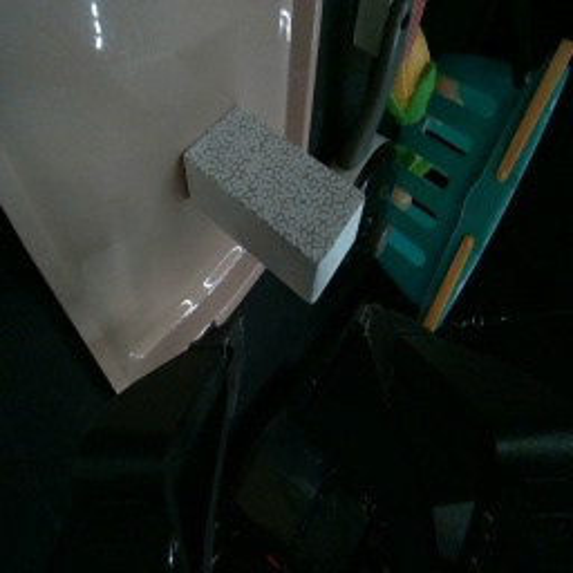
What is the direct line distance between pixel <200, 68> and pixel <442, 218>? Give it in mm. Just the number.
304
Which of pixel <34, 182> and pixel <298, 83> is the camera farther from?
pixel <298, 83>
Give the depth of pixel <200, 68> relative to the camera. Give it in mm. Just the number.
136
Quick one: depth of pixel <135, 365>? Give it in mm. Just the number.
174
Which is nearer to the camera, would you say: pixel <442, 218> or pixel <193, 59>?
pixel <193, 59>
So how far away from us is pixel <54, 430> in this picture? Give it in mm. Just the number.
149
